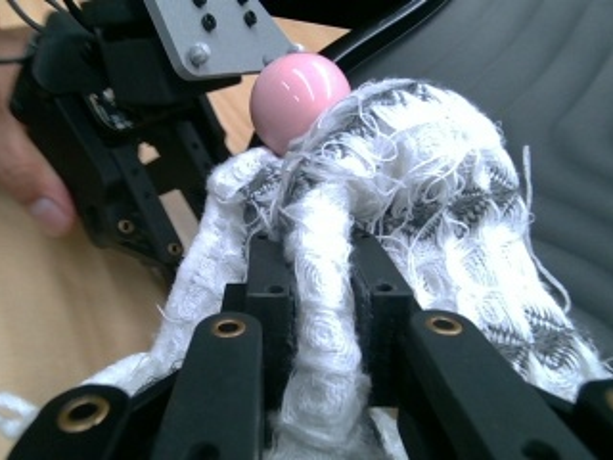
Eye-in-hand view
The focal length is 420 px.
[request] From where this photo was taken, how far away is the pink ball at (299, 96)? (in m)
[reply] 0.100 m.
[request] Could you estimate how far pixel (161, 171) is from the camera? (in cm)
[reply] 19.4 cm.
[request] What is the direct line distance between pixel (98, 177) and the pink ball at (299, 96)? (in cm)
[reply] 8.9 cm.
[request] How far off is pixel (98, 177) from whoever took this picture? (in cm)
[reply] 14.7 cm.
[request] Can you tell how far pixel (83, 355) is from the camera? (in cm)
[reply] 17.6 cm.
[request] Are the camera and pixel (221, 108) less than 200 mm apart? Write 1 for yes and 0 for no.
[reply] 0
